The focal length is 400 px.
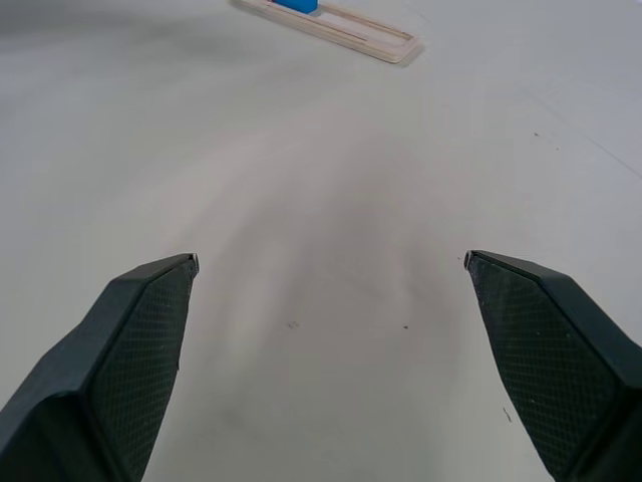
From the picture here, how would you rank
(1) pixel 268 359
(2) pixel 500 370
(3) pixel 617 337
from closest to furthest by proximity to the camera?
(3) pixel 617 337, (2) pixel 500 370, (1) pixel 268 359

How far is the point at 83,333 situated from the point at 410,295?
0.140 meters

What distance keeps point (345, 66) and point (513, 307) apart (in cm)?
26.9

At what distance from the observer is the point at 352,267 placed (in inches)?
7.34

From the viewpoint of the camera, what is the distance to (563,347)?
0.066 metres

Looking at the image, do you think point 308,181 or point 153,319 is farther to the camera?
point 308,181

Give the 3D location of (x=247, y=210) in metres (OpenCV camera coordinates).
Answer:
(-0.035, -0.015, 0.201)

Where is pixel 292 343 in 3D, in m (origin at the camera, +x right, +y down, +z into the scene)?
(-0.009, 0.041, 0.157)

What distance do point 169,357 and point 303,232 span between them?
0.394 feet

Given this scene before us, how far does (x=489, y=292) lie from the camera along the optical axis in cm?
9.4

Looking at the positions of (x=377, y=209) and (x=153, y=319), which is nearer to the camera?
(x=153, y=319)

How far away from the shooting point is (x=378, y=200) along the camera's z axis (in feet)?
0.713

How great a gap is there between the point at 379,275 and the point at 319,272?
0.092ft

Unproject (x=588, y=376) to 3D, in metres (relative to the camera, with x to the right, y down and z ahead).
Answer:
(0.043, 0.021, 0.061)

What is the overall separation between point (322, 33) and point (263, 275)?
242 millimetres

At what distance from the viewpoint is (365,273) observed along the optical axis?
185 millimetres

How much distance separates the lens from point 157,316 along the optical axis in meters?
0.077

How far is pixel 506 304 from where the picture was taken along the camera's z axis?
0.279ft

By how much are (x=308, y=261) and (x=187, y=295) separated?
94mm

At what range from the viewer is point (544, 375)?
71 millimetres

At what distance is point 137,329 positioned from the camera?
6.8 centimetres

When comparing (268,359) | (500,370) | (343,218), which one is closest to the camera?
(500,370)

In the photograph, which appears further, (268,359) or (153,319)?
(268,359)
